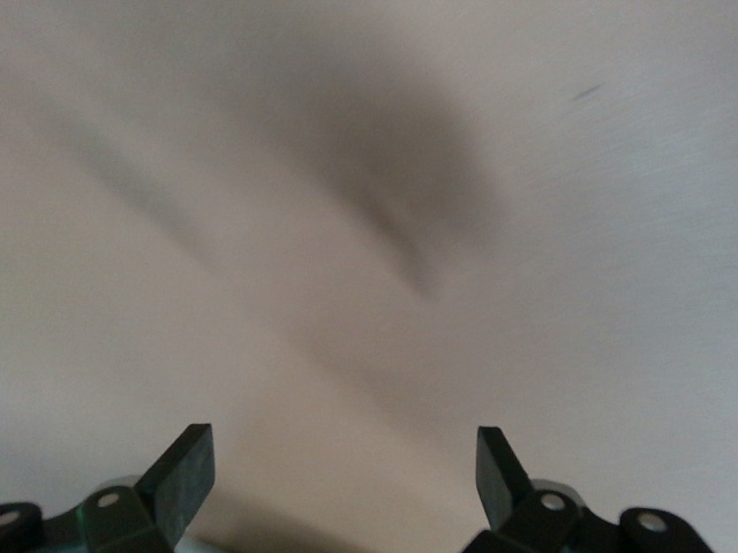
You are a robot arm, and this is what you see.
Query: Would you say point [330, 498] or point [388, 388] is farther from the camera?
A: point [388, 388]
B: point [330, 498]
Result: B
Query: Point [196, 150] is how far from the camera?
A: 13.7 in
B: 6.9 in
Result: B
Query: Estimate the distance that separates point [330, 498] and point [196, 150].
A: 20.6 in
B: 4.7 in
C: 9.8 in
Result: C
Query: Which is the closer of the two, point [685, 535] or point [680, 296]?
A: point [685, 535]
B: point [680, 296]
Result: A
